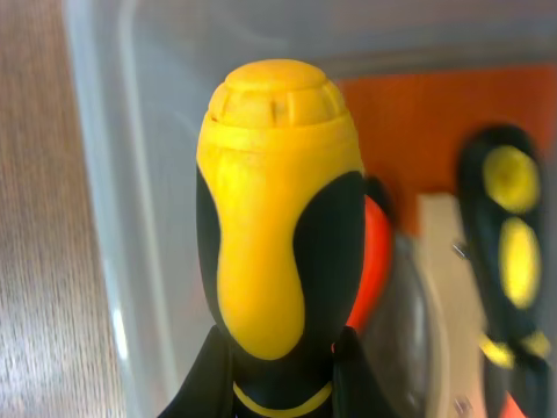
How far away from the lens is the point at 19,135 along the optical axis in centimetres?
17.4

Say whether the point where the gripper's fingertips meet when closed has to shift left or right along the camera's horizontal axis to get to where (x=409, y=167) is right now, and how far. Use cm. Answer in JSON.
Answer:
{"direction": "right", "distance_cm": 5.9}

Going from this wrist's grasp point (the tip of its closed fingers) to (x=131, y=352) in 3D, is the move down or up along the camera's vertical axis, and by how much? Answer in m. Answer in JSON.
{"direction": "down", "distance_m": 0.037}

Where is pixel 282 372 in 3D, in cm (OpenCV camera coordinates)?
(0.1, 2.9, 6.8)

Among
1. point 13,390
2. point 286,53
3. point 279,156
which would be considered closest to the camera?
point 279,156

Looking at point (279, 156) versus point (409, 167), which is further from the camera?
point (409, 167)

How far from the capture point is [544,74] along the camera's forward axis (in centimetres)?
17.1

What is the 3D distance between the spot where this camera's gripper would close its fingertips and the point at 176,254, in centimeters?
10.1

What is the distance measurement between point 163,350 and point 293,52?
15.6 centimetres

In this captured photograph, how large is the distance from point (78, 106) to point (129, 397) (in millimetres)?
146

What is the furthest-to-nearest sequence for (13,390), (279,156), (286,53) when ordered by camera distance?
(13,390), (286,53), (279,156)

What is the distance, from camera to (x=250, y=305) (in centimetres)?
6.6

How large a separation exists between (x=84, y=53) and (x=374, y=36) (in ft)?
0.430

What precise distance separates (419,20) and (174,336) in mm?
189

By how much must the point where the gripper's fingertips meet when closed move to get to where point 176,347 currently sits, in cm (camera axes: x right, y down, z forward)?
(-5.1, 3.5, 9.4)

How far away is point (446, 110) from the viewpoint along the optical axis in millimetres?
170

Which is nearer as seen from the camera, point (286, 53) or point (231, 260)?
point (231, 260)

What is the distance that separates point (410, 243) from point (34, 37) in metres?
0.195

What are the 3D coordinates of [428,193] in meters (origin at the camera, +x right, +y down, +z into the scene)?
(0.069, -0.007, 0.171)

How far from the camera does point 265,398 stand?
69mm

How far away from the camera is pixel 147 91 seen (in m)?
0.172

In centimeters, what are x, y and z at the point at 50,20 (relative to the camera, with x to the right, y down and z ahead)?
(-10.2, -8.4, 16.7)

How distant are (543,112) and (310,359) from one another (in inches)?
6.77

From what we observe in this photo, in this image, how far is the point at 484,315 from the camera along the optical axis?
17.2cm

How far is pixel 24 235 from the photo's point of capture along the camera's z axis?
0.180 metres

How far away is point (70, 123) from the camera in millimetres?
173

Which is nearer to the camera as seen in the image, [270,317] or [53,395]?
[270,317]
